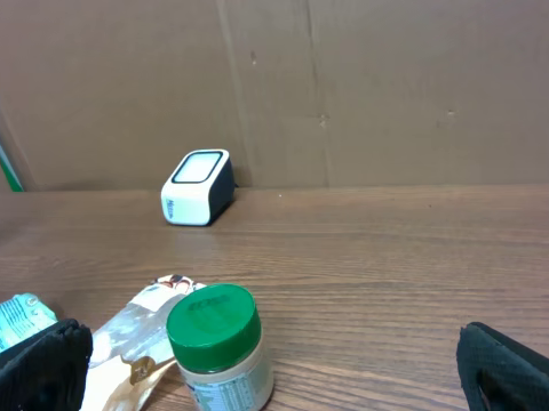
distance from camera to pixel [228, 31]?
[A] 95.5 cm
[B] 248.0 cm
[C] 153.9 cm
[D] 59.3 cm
D

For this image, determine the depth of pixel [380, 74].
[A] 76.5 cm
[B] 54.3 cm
B

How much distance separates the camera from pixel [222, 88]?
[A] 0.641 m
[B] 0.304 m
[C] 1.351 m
A

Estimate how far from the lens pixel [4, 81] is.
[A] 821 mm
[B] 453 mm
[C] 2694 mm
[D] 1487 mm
A

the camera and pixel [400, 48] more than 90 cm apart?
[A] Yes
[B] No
B

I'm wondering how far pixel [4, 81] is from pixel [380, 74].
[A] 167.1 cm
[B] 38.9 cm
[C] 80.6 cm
C

